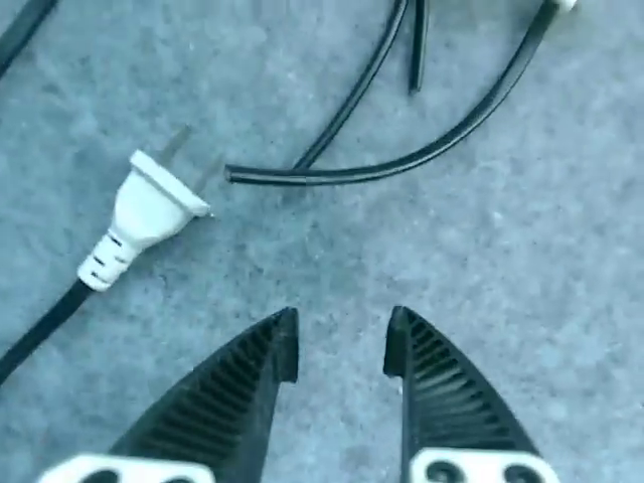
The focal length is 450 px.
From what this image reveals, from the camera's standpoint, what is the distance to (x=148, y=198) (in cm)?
12.4

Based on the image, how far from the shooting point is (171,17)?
13.5 centimetres

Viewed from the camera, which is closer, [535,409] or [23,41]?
[23,41]

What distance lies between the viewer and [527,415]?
0.486 feet

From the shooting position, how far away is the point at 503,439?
0.08m

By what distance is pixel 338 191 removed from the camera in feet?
0.46

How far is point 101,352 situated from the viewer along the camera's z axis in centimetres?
13.2

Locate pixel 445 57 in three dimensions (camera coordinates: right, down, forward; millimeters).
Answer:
(35, -58, 145)

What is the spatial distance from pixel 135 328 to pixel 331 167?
0.07m

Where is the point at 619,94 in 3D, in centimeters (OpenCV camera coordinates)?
(9.6, -4.9, 15.2)

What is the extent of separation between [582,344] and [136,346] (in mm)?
141

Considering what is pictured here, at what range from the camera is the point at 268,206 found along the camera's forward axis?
13.8cm

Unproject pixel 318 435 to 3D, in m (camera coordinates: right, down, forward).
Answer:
(-0.005, 0.059, 0.140)

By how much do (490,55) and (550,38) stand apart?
0.02 metres

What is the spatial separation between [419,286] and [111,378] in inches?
3.78

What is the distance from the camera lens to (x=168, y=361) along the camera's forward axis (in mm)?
134

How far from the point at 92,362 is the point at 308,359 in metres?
0.06

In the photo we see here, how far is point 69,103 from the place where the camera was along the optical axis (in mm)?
131

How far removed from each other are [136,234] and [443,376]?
0.286ft
